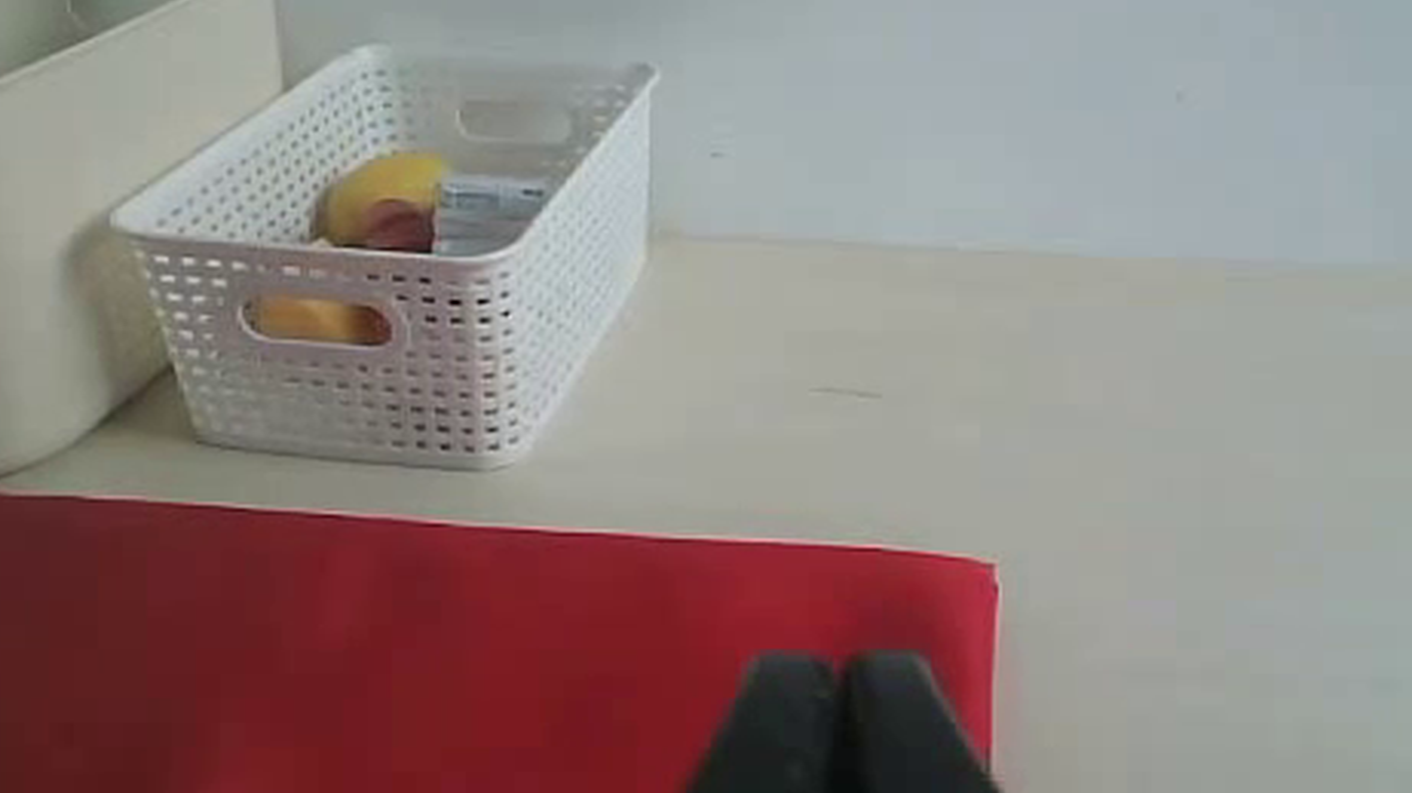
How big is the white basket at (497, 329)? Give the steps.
Real size ≈ 21.3 cm
Edge pixels: (122, 233), (638, 275)
Apparent size = √((638 - 122)² + (275 - 233)²) = 518 px
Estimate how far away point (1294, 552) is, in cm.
50.8
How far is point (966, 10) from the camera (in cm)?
65.3
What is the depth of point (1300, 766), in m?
0.422
